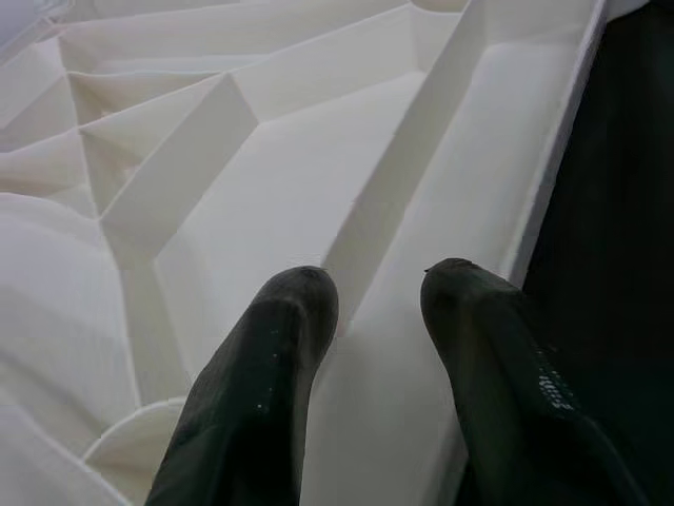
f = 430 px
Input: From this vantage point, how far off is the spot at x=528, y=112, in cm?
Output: 16.0 centimetres.
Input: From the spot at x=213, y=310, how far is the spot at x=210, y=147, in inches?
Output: 3.4 inches.
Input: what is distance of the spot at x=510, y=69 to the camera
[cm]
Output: 18.1 centimetres.
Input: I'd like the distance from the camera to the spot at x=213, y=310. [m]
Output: 0.150 metres.
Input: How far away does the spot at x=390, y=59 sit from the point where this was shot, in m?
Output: 0.191 metres.
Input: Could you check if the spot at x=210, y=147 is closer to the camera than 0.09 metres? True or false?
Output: False.
